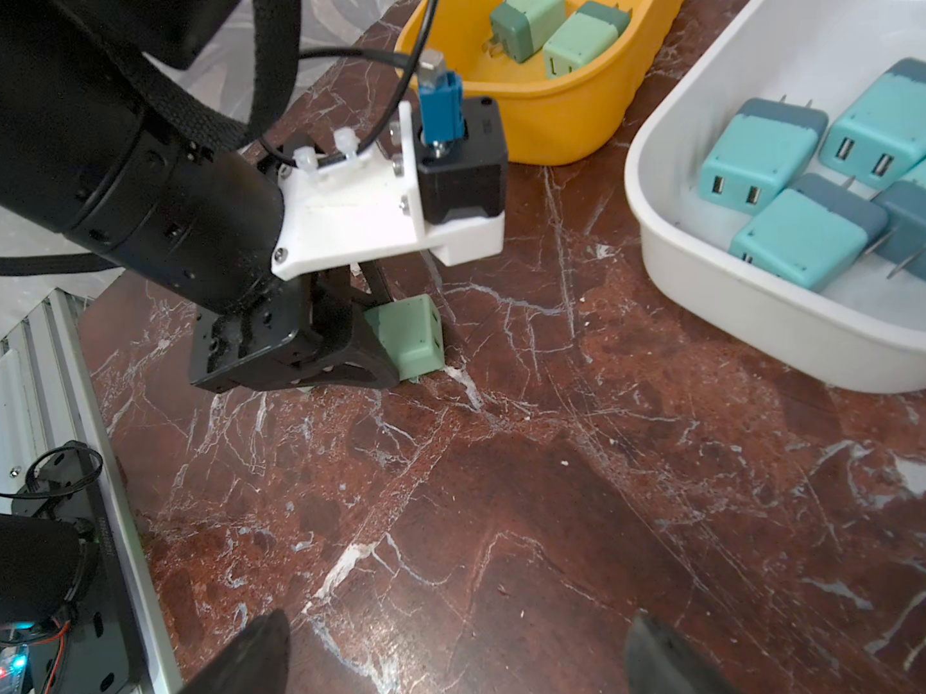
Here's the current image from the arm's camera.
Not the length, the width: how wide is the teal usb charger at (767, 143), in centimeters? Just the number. 4.2
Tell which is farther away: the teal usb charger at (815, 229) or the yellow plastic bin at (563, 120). yellow plastic bin
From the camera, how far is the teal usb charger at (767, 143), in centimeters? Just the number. 21.9
